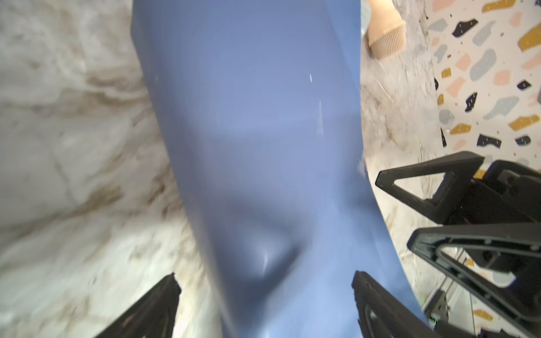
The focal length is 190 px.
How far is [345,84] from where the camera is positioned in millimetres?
129

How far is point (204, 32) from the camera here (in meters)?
0.088

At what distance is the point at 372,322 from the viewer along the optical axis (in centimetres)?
7.9

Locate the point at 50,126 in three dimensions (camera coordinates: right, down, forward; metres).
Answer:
(-0.131, -0.030, 0.115)

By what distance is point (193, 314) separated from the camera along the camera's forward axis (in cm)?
15.2

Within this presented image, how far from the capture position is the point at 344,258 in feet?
0.448

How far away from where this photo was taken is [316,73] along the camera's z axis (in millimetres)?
116

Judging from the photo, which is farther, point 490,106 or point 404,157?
point 490,106

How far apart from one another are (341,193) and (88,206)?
168mm

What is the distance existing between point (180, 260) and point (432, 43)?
75.7cm

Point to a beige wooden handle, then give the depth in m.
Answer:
(386, 38), 0.284 m

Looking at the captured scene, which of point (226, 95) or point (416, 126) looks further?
point (416, 126)

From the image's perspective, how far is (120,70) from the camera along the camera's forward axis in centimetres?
13.4

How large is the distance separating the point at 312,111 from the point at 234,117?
0.049 m

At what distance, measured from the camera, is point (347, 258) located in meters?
0.138

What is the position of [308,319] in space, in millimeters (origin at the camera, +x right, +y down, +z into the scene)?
(27, 86, 123)

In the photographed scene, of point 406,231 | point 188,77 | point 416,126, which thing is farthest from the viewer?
point 416,126

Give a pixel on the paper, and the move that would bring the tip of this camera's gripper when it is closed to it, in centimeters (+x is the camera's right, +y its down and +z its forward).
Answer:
[257,131], offset (-0.4, -7.4, 0.6)

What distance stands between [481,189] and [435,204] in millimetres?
34
